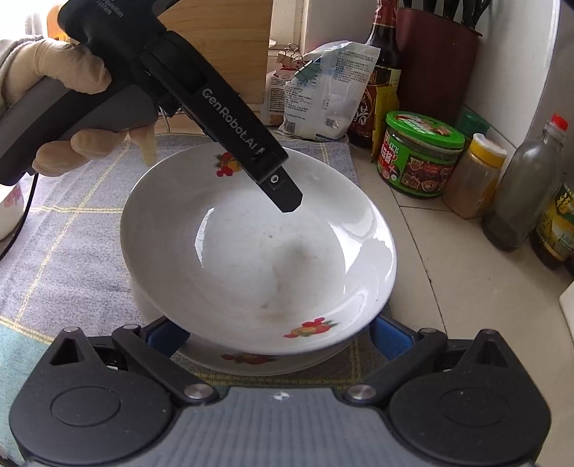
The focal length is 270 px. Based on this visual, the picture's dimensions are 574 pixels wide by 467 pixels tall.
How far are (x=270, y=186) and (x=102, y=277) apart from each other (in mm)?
169

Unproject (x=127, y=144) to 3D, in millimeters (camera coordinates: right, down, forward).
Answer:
(-250, -144, 369)

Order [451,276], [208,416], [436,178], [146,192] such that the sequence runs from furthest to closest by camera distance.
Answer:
[436,178], [451,276], [146,192], [208,416]

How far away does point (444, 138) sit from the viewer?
26.5cm

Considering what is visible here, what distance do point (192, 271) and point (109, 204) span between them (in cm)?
19.5

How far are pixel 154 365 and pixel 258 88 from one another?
381 mm

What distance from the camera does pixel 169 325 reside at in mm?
103

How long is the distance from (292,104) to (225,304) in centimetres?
31.7

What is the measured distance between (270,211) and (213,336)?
113mm

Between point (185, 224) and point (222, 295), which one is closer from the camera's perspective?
point (222, 295)

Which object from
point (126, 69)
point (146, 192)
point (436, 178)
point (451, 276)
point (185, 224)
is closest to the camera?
point (126, 69)

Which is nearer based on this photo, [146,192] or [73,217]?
[146,192]

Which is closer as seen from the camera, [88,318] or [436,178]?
[88,318]

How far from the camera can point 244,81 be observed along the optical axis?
1.147ft

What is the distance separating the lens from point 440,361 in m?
0.075

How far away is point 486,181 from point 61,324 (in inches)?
17.88

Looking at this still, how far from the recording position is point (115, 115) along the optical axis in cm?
12.8

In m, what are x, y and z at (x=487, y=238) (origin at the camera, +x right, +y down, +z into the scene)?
(0.249, 0.003, 0.277)

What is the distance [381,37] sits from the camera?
289 millimetres

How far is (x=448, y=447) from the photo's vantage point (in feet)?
0.108

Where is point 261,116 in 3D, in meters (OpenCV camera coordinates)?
(-0.040, -0.186, 0.410)

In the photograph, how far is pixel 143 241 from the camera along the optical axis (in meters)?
0.137

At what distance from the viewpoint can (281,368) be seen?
0.400 ft
